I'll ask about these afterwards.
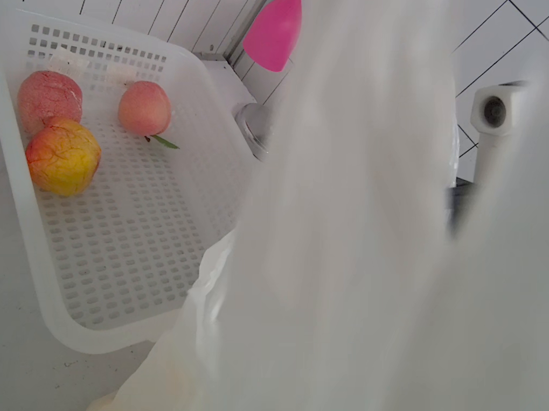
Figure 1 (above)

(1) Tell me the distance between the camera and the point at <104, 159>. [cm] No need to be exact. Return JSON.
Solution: {"value_cm": 44}
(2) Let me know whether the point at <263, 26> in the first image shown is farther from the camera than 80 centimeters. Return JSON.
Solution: {"value": false}
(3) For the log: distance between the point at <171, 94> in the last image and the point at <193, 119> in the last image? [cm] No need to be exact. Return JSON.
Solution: {"value_cm": 6}
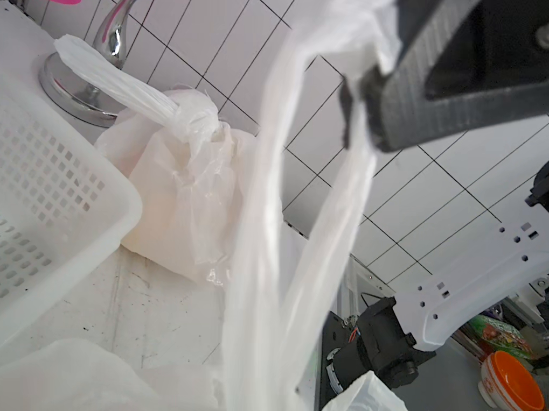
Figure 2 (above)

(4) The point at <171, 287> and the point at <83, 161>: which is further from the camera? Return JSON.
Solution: {"value": "point at <171, 287>"}
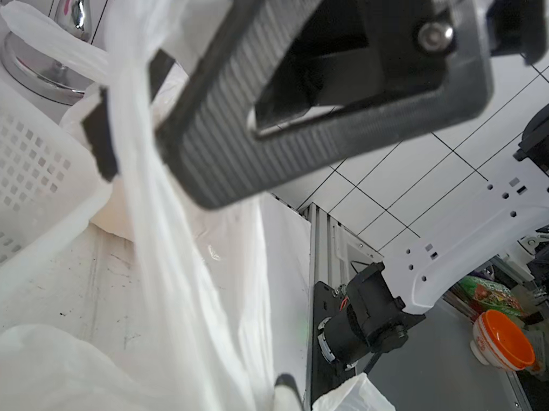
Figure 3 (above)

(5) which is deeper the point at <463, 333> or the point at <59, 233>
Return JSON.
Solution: {"value": "point at <463, 333>"}
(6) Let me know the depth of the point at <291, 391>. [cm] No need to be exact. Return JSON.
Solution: {"value_cm": 9}
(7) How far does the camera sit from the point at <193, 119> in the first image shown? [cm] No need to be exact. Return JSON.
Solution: {"value_cm": 50}
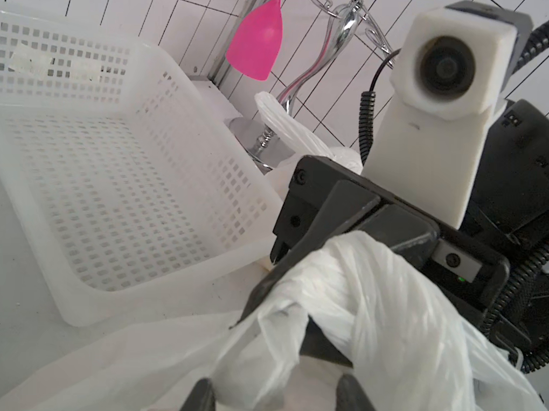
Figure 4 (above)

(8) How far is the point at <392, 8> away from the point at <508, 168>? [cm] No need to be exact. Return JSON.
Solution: {"value_cm": 54}
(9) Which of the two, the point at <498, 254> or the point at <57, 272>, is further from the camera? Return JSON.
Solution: {"value": "point at <57, 272>"}
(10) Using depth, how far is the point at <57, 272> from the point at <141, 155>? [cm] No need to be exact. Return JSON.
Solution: {"value_cm": 29}
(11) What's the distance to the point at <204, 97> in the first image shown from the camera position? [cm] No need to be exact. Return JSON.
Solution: {"value_cm": 50}
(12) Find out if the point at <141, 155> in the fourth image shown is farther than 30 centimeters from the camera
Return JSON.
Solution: {"value": true}
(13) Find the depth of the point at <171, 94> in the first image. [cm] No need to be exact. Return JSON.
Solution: {"value_cm": 52}
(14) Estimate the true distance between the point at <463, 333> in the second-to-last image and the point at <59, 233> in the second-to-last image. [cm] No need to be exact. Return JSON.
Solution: {"value_cm": 80}
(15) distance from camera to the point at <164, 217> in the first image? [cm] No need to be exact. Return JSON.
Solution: {"value_cm": 46}
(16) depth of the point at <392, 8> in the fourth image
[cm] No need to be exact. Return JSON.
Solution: {"value_cm": 64}
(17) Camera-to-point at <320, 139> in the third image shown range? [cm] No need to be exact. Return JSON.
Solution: {"value_cm": 8}
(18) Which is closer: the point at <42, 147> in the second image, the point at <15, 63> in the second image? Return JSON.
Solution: {"value": "point at <42, 147> in the second image"}
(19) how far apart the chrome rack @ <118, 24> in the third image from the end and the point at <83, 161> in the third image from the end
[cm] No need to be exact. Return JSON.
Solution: {"value_cm": 26}
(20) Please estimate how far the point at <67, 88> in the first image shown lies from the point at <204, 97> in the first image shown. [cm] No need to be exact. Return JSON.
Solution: {"value_cm": 17}
